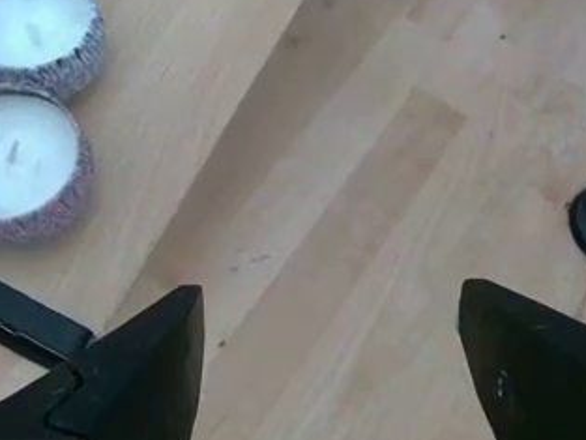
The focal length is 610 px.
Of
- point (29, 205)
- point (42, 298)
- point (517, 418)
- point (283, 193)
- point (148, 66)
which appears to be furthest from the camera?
point (283, 193)

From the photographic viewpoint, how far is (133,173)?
0.859 ft

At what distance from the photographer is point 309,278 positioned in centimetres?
41.4

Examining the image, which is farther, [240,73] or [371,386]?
[371,386]

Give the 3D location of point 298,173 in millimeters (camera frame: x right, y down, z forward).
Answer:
(4, -34, 438)

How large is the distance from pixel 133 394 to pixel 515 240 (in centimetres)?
42.2

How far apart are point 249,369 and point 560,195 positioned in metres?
0.27

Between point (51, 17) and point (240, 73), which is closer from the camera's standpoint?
point (51, 17)

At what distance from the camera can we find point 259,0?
30.6 cm

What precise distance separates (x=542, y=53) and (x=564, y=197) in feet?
0.44

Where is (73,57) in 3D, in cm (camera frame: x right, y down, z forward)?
(-8.9, -6.6, 24.1)

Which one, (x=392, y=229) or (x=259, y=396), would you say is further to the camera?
(x=392, y=229)

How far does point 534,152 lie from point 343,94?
0.516 ft

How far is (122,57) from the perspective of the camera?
0.28m

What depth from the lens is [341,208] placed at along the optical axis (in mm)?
435

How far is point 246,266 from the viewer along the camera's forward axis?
40.9cm

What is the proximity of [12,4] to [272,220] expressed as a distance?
0.738 feet

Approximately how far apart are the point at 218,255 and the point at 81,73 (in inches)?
7.19

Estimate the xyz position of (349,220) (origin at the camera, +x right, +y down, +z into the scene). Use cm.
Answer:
(3.9, 0.0, 43.3)

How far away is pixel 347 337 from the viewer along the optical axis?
405 mm

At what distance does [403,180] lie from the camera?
0.45 metres

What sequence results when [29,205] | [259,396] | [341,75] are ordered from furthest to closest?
[341,75] > [259,396] > [29,205]

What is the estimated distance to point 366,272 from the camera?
422mm
